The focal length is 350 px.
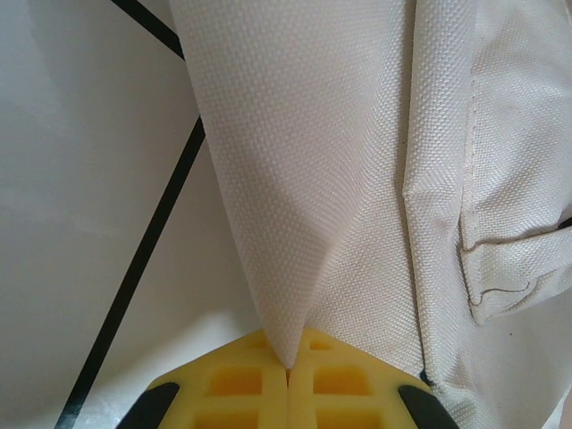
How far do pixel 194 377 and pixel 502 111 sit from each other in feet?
0.372

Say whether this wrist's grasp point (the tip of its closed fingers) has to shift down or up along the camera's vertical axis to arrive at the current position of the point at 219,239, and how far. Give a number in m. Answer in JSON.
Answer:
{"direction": "up", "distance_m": 0.028}

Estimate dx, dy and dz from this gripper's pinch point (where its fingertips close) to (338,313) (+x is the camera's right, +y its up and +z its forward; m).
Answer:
(0.014, 0.007, 0.004)

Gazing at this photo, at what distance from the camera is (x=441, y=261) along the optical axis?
0.345 feet

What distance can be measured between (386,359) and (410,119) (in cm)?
6.9

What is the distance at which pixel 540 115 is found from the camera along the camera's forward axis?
0.370ft

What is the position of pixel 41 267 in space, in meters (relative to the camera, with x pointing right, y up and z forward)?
(-0.050, -0.011, 0.073)

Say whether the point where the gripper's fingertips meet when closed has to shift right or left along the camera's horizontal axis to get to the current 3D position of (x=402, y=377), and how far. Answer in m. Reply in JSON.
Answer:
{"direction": "right", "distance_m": 0.021}

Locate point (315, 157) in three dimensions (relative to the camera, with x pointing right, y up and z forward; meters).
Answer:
(0.007, 0.012, 0.073)

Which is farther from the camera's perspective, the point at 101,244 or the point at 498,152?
the point at 498,152

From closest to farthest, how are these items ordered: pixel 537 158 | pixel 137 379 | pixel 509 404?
pixel 137 379, pixel 537 158, pixel 509 404

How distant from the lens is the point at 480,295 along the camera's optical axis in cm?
11.7

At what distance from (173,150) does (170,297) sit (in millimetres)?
38

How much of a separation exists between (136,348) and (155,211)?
0.115 feet

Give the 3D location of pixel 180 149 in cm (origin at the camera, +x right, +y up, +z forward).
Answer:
(-2.6, 1.7, 8.9)

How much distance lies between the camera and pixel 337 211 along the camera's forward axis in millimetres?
83

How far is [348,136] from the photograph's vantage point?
0.266 feet

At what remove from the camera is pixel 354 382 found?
71mm

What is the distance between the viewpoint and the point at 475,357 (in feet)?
0.405

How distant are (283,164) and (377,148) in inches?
1.48

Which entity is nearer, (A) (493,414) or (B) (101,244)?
(B) (101,244)

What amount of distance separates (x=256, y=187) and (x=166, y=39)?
0.149ft

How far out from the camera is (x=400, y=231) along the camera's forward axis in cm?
10.1

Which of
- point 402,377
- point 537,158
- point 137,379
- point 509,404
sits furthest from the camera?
point 509,404

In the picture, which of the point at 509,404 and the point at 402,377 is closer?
the point at 402,377

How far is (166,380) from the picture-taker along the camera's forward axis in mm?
66

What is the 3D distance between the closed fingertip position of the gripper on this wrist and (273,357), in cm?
2.1
